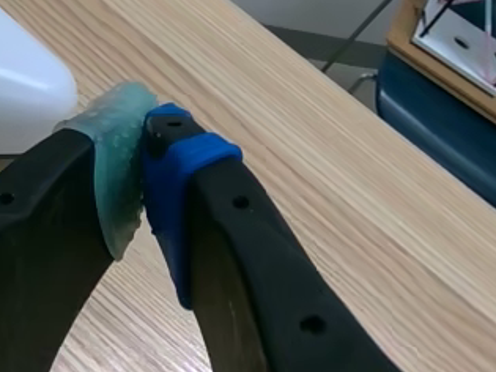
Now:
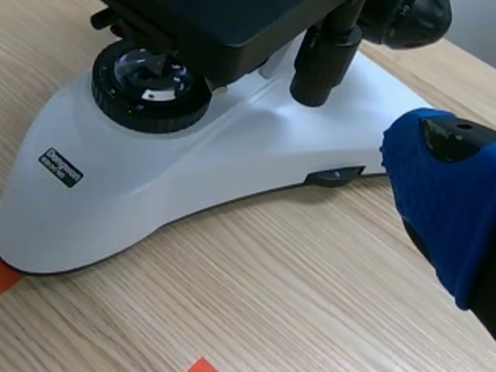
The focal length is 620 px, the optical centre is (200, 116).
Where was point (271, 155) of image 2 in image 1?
out of view
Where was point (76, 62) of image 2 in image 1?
out of view
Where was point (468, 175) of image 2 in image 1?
on the gripper
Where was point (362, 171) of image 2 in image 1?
out of view
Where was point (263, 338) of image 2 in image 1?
out of view
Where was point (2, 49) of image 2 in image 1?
out of view
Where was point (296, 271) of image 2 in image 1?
out of view
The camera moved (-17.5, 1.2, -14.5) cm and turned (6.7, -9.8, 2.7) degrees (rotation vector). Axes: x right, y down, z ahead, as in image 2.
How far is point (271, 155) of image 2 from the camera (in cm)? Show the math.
Same point in image 1: out of view, so can't triangulate
Estimated depth ≈ 35.5 cm
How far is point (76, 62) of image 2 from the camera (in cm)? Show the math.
Same point in image 1: out of view, so can't triangulate
Estimated depth ≈ 44.1 cm
